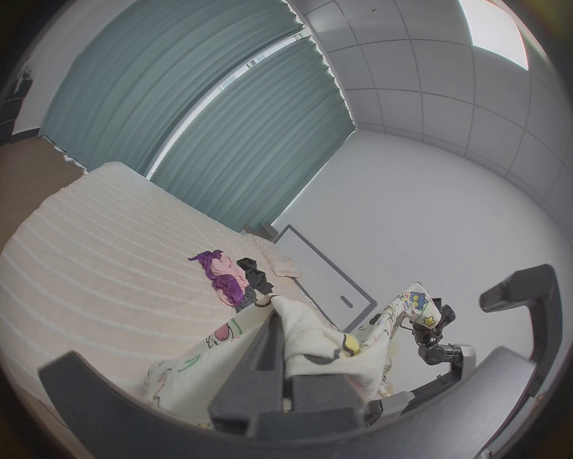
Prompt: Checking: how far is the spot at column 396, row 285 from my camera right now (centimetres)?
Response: It's 115.5 centimetres away.

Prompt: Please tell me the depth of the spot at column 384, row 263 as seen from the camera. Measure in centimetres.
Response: Around 130.6 centimetres.

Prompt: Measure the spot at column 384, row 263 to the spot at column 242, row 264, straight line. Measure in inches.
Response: Around 50.2 inches.

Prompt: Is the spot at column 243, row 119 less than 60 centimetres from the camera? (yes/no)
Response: no

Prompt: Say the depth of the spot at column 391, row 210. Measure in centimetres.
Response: Depth: 146.3 centimetres.

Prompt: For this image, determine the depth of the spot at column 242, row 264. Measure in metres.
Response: Roughly 1.009 metres from the viewpoint.

